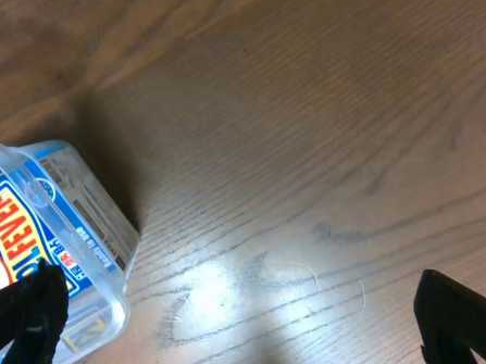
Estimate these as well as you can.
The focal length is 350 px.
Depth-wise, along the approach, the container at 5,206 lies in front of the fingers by 12.3 cm.
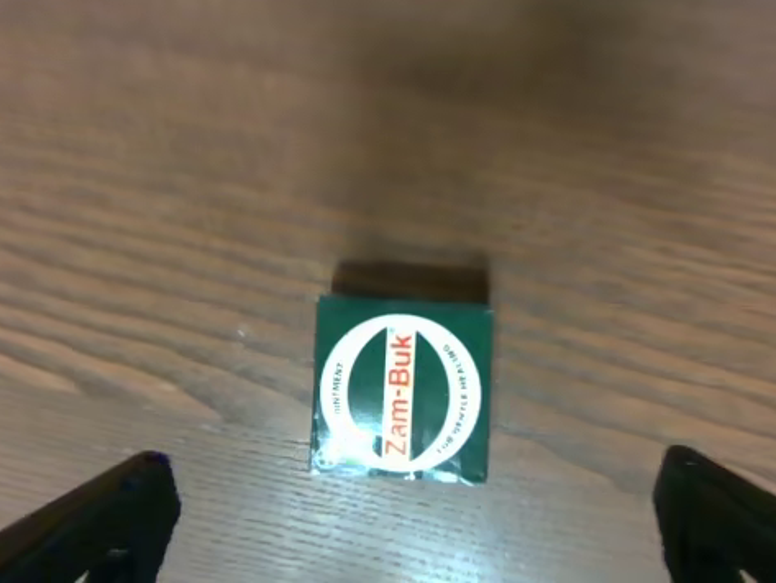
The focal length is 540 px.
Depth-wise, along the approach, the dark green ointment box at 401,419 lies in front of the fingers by 7.6 cm.
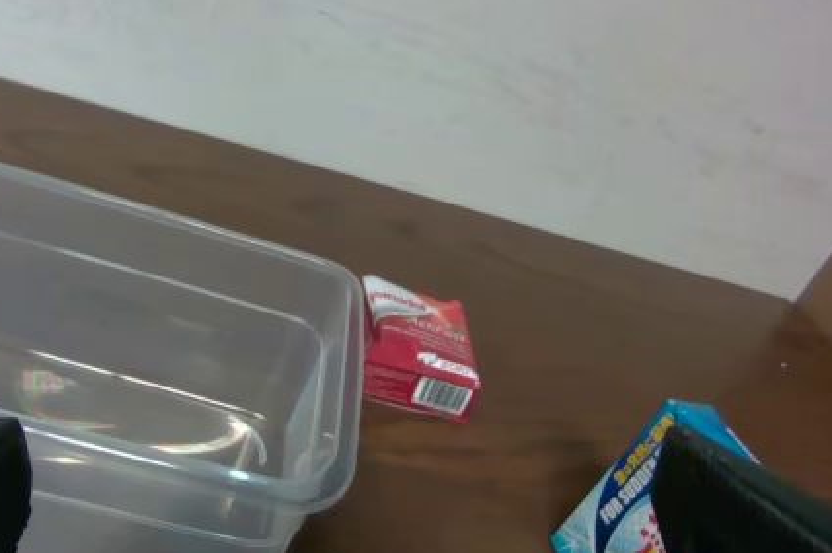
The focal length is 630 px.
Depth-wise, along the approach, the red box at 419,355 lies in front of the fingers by 22.9 cm.
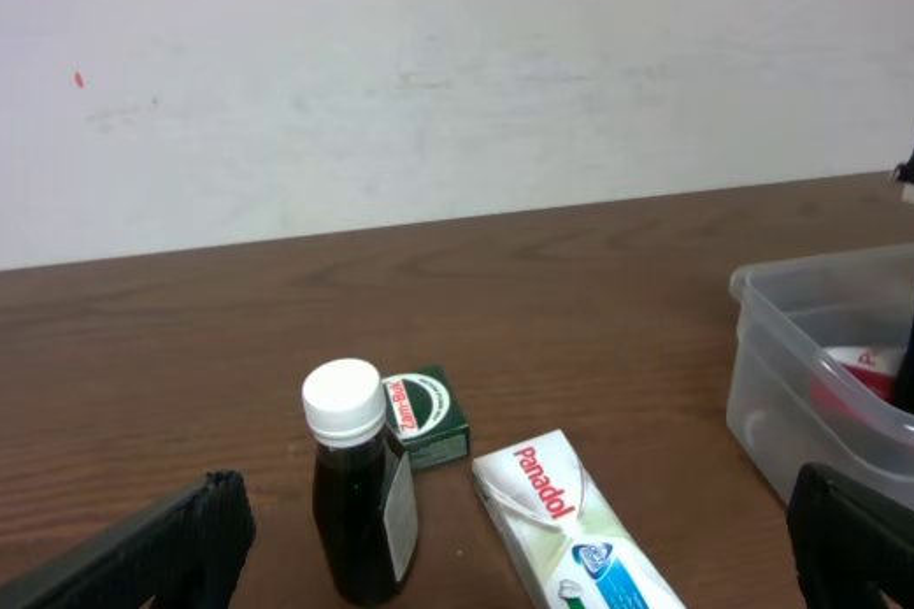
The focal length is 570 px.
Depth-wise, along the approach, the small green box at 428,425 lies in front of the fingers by 17.9 cm.
